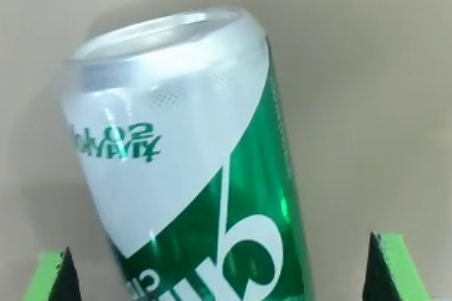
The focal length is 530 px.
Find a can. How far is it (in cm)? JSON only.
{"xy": [170, 102], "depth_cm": 10.6}
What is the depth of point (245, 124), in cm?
11.2
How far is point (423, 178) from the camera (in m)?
0.17
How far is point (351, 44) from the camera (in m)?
0.15
